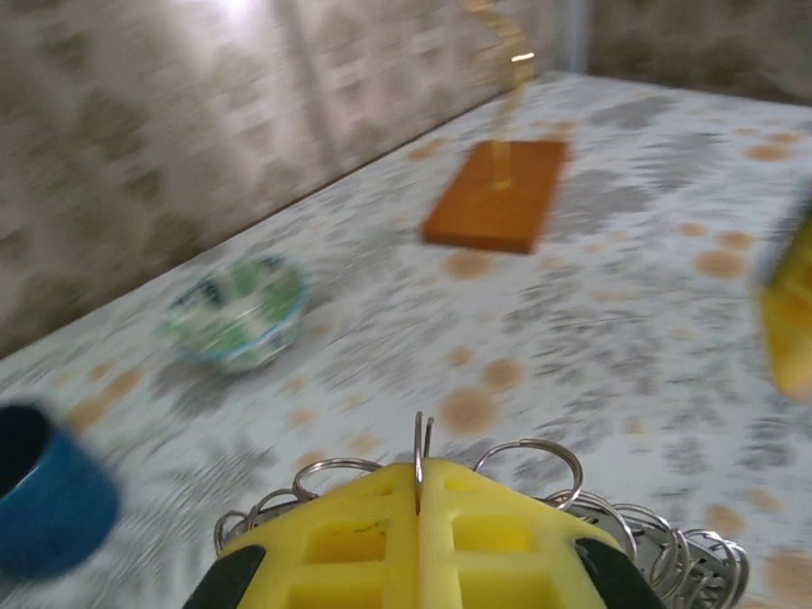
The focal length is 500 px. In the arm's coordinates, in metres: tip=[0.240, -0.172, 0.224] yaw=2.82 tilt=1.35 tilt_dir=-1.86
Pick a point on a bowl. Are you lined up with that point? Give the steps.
Bowl: pixel (235, 320)
Where the gripper would land if it went straight down: below the picture
Error right in the picture ≈ -0.199 m
Error up in the picture ≈ 0.295 m
Picture right, in the arm's axes = (cos(yaw), sin(yaw)) = (cos(2.82), sin(2.82)) = (-0.949, 0.316)
Picture up, in the arm's axes = (-sin(yaw), cos(yaw)) = (-0.316, -0.949)
Move = error right * picture right + error up * picture up = -0.199 * (-0.949, 0.316) + 0.295 * (-0.316, -0.949) = (0.096, -0.343) m
New position = tip + move = (0.240, -0.172) + (0.096, -0.343) = (0.336, -0.515) m
Length of the move = sqrt(0.096^2 + (-0.343)^2) = 0.356 m
Lined up (within 0.02 m)? 0.356 >= 0.02, so no
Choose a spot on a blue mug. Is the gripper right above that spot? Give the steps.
Blue mug: pixel (57, 494)
Where the gripper would land if it went straight down: below the picture
Error right in the picture ≈ -0.240 m
Error up in the picture ≈ 0.104 m
Picture right, in the arm's axes = (cos(yaw), sin(yaw)) = (cos(2.82), sin(2.82)) = (-0.949, 0.316)
Picture up, in the arm's axes = (-sin(yaw), cos(yaw)) = (-0.316, -0.949)
Move = error right * picture right + error up * picture up = -0.240 * (-0.949, 0.316) + 0.104 * (-0.316, -0.949) = (0.195, -0.175) m
New position = tip + move = (0.240, -0.172) + (0.195, -0.175) = (0.435, -0.347) m
Length of the move = sqrt(0.195^2 + (-0.175)^2) = 0.262 m
Lined up (within 0.02 m)? 0.262 >= 0.02, so no
